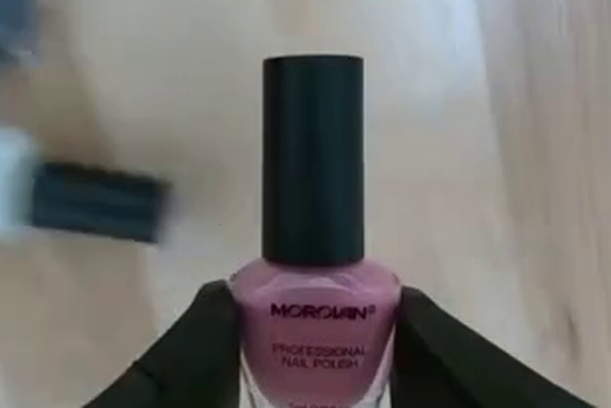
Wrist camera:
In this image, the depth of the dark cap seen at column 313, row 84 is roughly 89 mm.
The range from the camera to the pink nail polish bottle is 91 mm.
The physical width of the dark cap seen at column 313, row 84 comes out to 14 mm.
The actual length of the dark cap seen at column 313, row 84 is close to 30 mm.
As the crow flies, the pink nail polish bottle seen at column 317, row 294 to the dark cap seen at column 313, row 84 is 29 mm.
